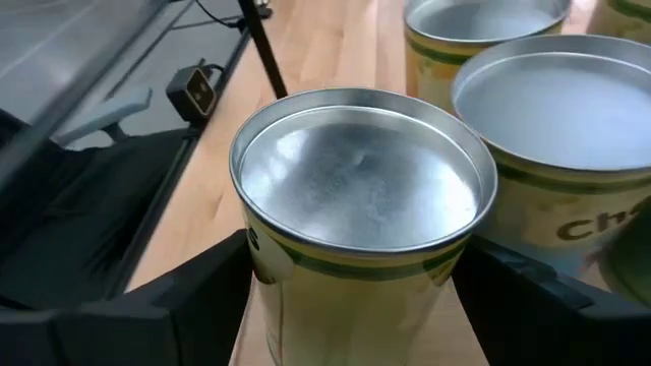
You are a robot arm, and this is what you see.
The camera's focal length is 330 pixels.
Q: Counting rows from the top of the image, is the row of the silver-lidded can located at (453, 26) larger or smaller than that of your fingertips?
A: The row number is smaller for the silver-lidded can located at (453, 26).
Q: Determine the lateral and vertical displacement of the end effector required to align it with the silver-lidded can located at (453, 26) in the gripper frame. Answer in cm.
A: Go 5.0 centimetres right and 7.1 centimetres up.
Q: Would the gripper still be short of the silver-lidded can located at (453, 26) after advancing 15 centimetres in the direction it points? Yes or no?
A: no
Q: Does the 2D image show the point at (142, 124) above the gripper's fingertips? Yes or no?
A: Yes.
